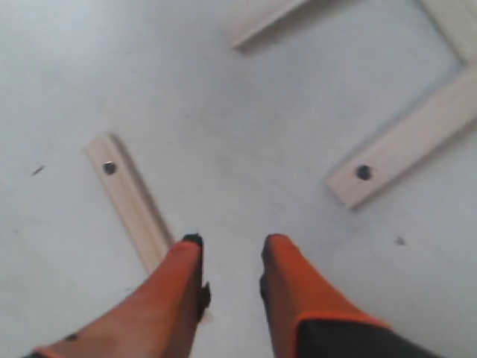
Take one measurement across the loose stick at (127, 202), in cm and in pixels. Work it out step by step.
Physical size ≈ 2.3 cm
Opposite edges: (115, 209), (149, 191)
Size in the image = sqrt((149 - 115)^2 + (209 - 191)^2) = 38 px
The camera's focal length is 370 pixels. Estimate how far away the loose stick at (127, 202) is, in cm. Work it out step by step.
Depth = focal length * physical size / size in the image = 370 * 2.3 / 38 = 22.4 cm
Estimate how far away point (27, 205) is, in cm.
22.3
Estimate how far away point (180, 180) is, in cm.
20.4
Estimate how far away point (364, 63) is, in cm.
18.2
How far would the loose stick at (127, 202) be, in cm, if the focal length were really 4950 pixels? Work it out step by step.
Depth = focal length * physical size / size in the image = 4950 * 2.3 / 38 = 299.6 cm
